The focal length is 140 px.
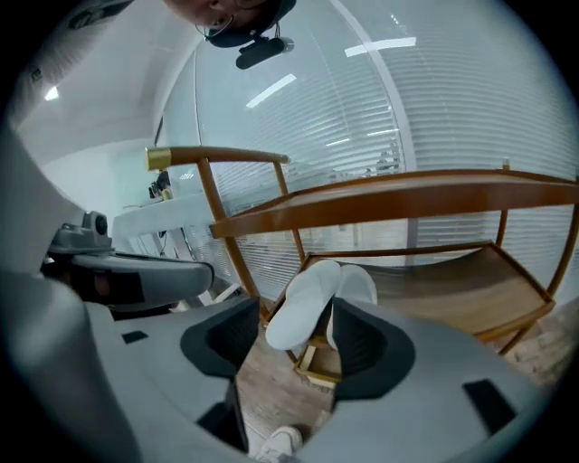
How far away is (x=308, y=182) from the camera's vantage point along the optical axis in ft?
1.699

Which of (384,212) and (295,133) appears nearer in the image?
(384,212)

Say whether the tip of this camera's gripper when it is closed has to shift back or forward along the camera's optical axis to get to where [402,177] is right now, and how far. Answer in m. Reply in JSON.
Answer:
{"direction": "forward", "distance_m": 0.121}

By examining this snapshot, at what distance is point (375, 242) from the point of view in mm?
455

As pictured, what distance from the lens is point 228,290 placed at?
3.206 ft

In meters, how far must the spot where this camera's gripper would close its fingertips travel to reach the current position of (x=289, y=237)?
0.591

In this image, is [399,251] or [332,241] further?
[332,241]

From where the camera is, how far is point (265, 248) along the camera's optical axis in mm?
838

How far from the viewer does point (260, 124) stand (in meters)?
0.533

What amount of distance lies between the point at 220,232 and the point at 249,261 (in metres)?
0.870

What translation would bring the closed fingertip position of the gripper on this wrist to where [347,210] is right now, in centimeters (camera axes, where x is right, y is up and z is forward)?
(4.8, 6.8, -1.1)

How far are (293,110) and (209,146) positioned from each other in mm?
450

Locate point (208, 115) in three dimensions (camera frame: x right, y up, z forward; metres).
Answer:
(-0.582, 0.807, 0.697)

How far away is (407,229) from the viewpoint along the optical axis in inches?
14.58

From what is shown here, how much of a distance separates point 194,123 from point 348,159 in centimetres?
122.2

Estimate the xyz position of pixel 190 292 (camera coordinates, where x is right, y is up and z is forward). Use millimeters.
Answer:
(-79, -48, 87)

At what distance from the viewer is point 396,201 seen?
7.8 cm

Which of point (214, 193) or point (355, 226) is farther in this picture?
point (355, 226)

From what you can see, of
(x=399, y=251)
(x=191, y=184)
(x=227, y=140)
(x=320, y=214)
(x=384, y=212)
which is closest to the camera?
(x=384, y=212)

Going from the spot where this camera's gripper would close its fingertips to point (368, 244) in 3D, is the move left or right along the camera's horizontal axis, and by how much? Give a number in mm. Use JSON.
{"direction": "right", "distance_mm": 296}

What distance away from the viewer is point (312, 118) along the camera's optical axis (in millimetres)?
418

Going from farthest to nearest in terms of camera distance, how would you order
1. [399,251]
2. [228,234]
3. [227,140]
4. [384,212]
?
[227,140], [399,251], [228,234], [384,212]

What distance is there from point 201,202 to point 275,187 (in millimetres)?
454

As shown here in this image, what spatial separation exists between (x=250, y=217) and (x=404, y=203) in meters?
0.138

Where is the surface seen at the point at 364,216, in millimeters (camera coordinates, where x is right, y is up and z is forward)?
(52, 10, 92)

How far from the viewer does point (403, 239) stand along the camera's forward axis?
1.269 feet

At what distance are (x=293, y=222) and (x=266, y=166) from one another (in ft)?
1.886
